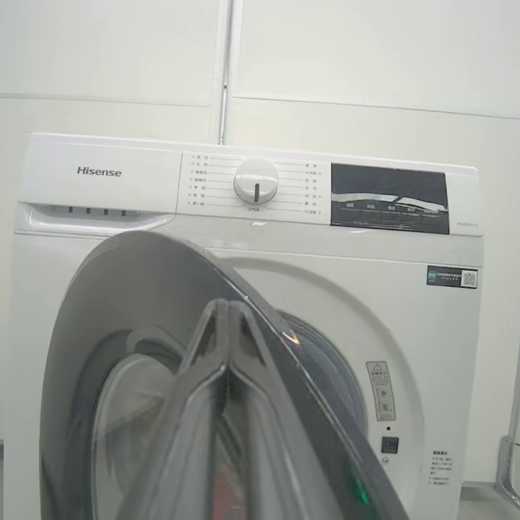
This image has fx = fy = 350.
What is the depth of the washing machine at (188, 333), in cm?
45.5
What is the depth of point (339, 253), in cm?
44.2
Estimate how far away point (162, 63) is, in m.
1.001
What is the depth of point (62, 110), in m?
1.018
